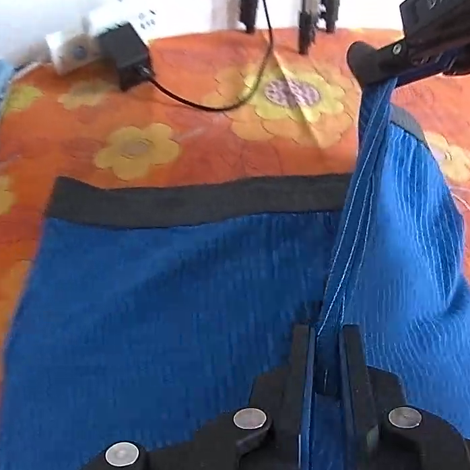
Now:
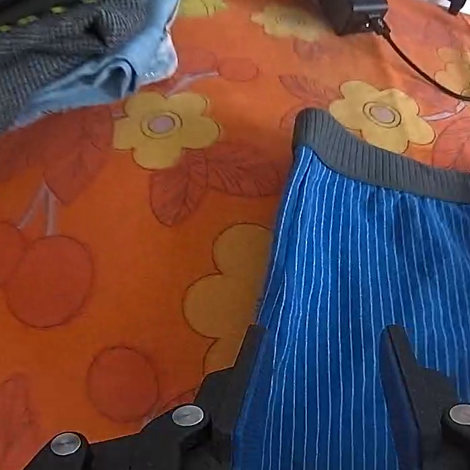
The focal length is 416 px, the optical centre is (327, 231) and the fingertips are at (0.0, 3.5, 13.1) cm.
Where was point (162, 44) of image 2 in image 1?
out of view
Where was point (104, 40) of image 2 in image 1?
out of view
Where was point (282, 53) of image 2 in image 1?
[69, 123]
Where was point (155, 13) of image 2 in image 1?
out of view
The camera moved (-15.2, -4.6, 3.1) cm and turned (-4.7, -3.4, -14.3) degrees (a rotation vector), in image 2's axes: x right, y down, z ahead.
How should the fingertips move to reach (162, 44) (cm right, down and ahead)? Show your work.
In image 1: out of view, so can't triangulate
Estimated depth ≈ 21.5 cm
Right of the camera ≈ -9.8 cm
Down from the camera ≈ -11.1 cm
Offset = (right, down, depth) - fingertips = (-9.8, -11.1, 21.5) - (0.0, 3.5, 13.1) = (-9.8, -14.6, 8.4) cm
Would the fingertips close on that exact spot? no
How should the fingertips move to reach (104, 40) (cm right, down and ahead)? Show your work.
In image 1: out of view, so can't triangulate
Estimated depth ≈ 16.3 cm
Right of the camera ≈ -10.7 cm
Down from the camera ≈ -9.1 cm
Offset = (right, down, depth) - fingertips = (-10.7, -9.1, 16.3) - (0.0, 3.5, 13.1) = (-10.7, -12.6, 3.2) cm
Would the fingertips close on that exact spot? no
